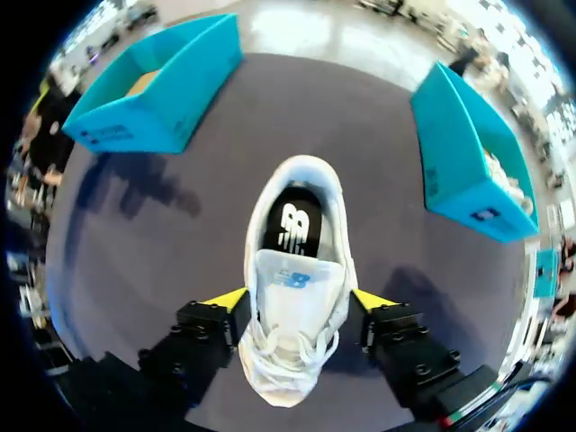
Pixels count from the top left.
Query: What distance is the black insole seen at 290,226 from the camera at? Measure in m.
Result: 0.197
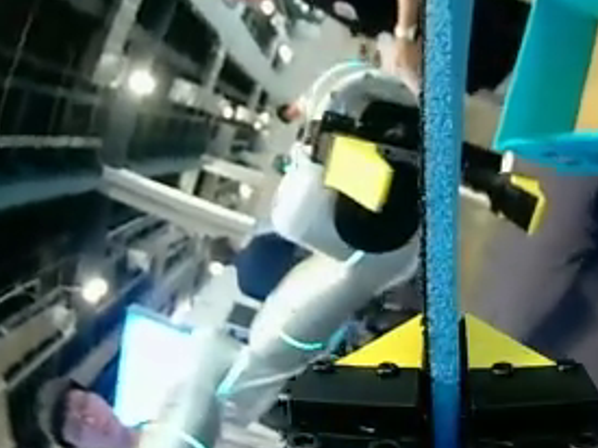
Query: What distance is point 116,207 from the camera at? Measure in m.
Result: 7.150
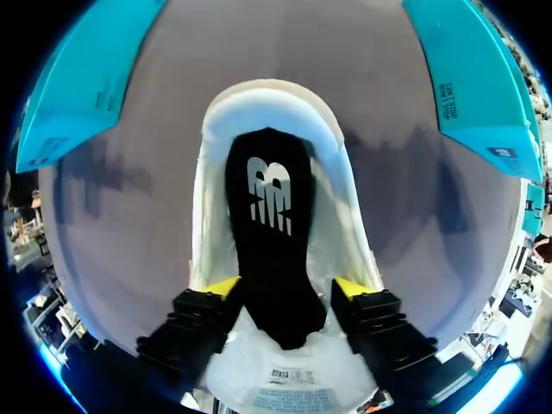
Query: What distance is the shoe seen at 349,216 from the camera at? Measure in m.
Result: 0.087
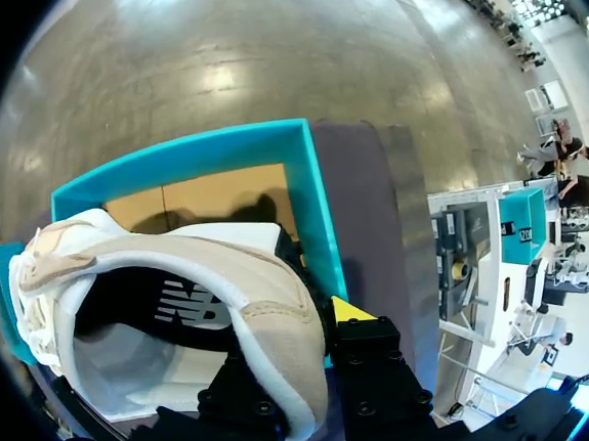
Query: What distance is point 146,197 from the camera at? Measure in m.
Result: 0.300
